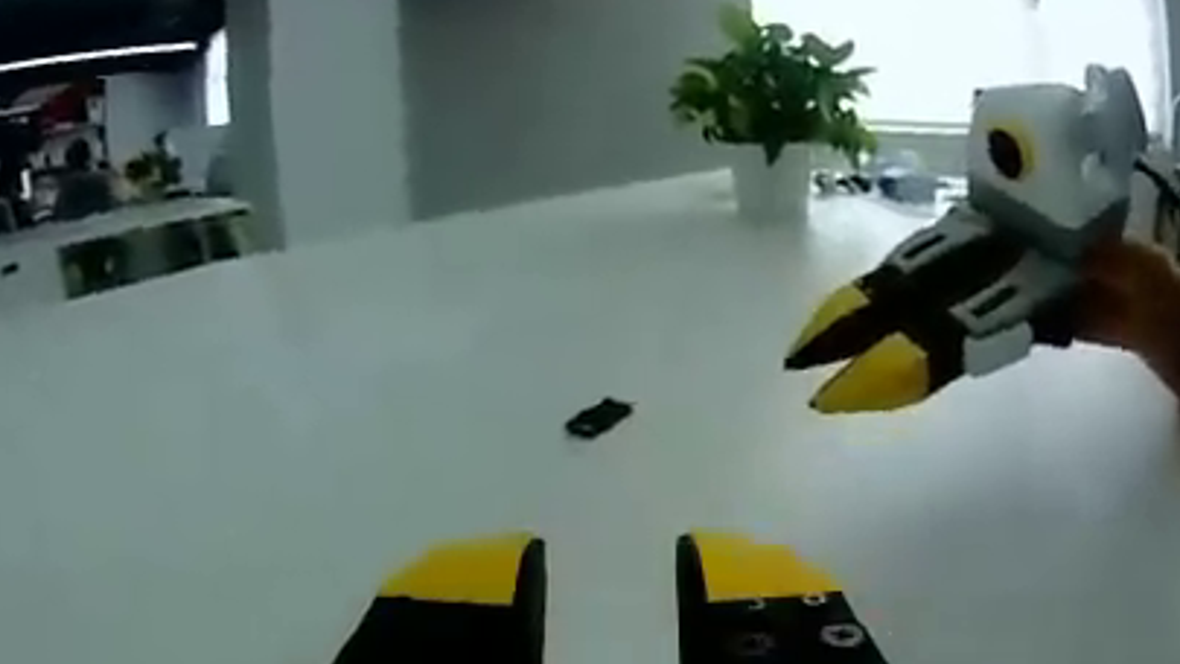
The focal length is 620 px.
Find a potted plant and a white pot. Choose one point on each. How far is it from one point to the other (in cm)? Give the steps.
Potted plant: at (773, 100), depth: about 108.9 cm
White pot: at (773, 190), depth: about 110.0 cm
Gap in the image plane: about 16.8 cm
Depth gap = 110.0 - 108.9 = 1.1 cm
Distance = sqrt(gap in the image plane^2 + depth gap^2) = sqrt(16.8^2 + 1.1^2) = 16.8 cm
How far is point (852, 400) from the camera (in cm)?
22.6
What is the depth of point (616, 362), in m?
0.468
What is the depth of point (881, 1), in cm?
234.1
